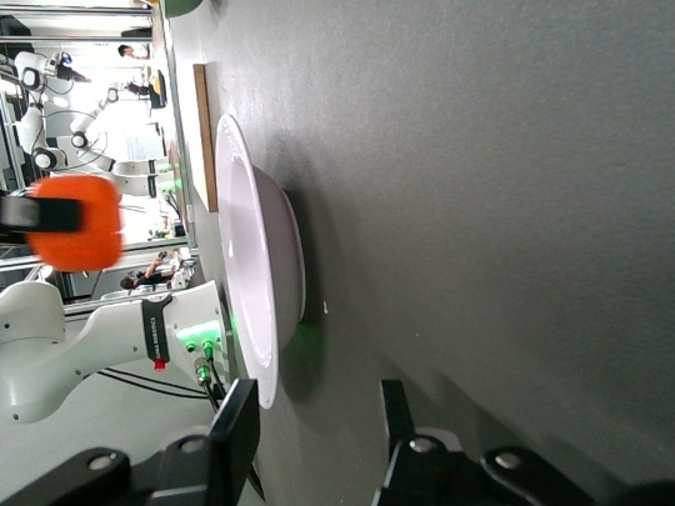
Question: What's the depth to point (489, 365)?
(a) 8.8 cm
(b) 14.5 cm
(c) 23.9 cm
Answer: b

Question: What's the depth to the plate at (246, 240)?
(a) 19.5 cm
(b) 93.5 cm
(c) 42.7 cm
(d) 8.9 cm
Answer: c

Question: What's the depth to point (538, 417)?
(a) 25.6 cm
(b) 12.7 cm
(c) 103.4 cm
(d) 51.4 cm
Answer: b

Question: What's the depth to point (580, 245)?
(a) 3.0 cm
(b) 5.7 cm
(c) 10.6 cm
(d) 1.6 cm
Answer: c

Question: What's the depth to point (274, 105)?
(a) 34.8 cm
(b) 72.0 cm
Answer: a

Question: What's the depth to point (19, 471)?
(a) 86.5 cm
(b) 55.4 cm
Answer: a

